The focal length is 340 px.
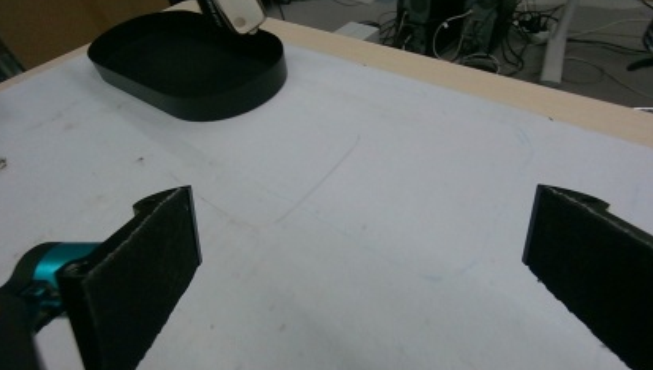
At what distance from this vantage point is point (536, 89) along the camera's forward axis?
1.114 ft

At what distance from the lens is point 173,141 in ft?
1.114

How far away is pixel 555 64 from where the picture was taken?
4.486 ft

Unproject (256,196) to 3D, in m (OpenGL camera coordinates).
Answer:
(-0.056, -0.010, -0.279)

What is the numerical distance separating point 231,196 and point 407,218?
0.141 metres

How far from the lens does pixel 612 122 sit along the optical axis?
29.6cm

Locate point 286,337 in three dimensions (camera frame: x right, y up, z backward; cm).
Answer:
(-2.3, -9.0, -20.2)

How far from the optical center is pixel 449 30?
1552mm

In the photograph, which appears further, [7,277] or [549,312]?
[7,277]

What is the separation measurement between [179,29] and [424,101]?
0.392m

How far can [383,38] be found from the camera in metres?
1.774

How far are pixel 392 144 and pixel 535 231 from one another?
22.0cm

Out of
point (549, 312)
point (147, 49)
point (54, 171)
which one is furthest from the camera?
point (147, 49)

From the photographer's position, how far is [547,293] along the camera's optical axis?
0.670 feet

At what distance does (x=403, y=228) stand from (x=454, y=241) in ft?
0.113

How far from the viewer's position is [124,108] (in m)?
0.391

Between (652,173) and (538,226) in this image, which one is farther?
(652,173)

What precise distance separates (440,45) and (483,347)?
64.22 inches

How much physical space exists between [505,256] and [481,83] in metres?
0.208

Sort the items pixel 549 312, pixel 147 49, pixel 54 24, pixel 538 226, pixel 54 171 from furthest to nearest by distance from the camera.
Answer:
pixel 54 24, pixel 147 49, pixel 54 171, pixel 549 312, pixel 538 226

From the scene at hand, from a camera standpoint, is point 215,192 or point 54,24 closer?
point 215,192

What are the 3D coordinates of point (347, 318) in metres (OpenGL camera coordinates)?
(0.012, -0.080, -0.206)

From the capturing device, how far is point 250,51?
17.38 inches
